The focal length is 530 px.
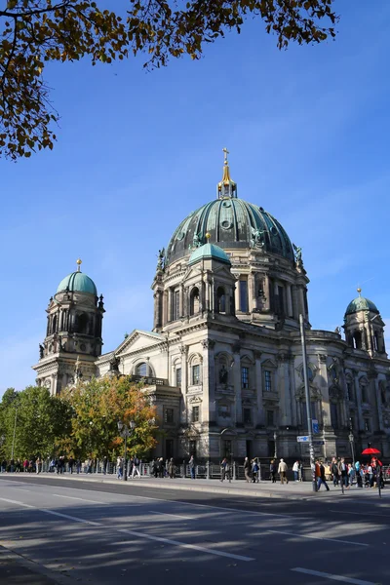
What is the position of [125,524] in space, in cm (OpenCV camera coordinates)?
(-186, 617, 1413)

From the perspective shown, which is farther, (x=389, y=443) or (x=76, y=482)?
(x=389, y=443)

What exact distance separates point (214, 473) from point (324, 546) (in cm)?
3539

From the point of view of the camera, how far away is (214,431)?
1969 inches

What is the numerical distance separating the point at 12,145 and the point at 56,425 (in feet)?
171

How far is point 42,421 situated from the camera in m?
57.9

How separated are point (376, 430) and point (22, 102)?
6820 centimetres

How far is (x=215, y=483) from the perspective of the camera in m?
35.2

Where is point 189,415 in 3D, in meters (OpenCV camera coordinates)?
(-0.54, 12.41, 53.34)

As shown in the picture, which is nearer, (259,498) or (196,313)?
(259,498)

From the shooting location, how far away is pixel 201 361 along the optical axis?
176 ft

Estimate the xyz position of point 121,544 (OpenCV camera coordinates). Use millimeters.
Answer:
(-1531, 5242, 11031)

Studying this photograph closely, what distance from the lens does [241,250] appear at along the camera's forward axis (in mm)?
68562

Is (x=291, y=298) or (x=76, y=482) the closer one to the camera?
(x=76, y=482)

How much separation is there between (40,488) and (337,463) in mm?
18278

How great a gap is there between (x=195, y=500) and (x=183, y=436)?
31275 millimetres

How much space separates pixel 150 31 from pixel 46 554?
10071 millimetres

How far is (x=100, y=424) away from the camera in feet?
163

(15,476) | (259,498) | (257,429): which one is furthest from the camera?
(257,429)

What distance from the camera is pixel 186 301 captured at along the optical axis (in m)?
58.9

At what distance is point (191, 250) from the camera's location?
225ft

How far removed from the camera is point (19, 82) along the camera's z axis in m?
10.1

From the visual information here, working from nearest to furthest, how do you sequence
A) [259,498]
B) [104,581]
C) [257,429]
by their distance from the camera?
1. [104,581]
2. [259,498]
3. [257,429]
